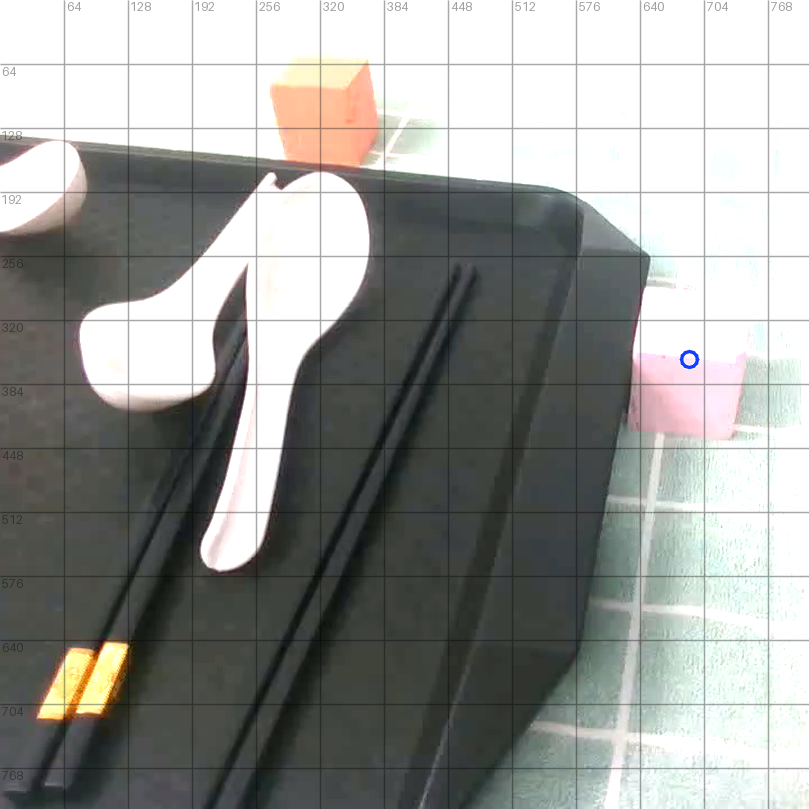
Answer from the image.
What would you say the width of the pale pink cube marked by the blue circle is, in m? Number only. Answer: 0.034
